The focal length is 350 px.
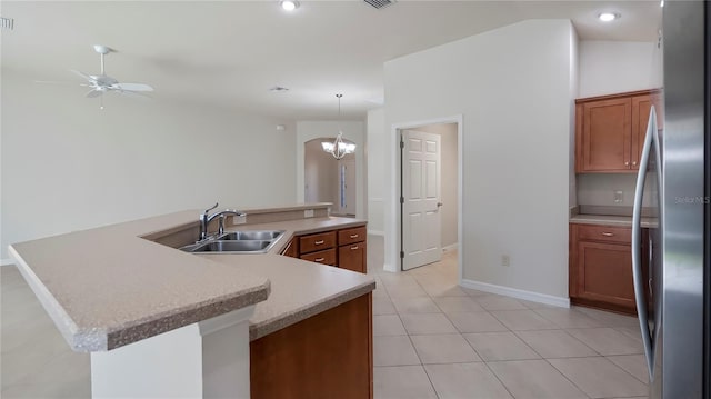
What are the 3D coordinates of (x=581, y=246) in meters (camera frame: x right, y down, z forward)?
(2.10, 0.43, 3.29)

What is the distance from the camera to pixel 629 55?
3.63 metres

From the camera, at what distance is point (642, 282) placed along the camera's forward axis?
41.6 inches

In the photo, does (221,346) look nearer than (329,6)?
Yes

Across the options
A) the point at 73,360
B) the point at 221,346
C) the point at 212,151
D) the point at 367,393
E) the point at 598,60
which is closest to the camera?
the point at 221,346

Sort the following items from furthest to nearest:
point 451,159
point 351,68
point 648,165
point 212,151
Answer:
1. point 212,151
2. point 451,159
3. point 351,68
4. point 648,165

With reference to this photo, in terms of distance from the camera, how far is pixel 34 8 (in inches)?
124

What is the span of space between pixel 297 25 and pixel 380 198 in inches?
196

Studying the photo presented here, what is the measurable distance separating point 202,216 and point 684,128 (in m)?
2.57

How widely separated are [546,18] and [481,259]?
2.49 metres

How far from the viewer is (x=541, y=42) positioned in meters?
3.44

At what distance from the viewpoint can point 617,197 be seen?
3.66 meters

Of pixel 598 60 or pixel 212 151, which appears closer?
pixel 598 60

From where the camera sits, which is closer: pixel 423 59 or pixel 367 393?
pixel 367 393

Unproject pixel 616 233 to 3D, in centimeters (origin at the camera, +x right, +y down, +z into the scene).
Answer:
(229, 30, 310)

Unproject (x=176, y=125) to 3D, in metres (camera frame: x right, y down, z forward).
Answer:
(-3.52, -1.46, 6.92)

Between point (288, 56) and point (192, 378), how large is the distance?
4330 millimetres

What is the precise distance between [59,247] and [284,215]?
244 centimetres

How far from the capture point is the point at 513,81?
3619 mm

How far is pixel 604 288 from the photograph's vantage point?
3.17m

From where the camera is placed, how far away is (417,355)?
97.7 inches

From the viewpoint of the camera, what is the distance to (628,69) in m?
3.63

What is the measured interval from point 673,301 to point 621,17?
348 cm
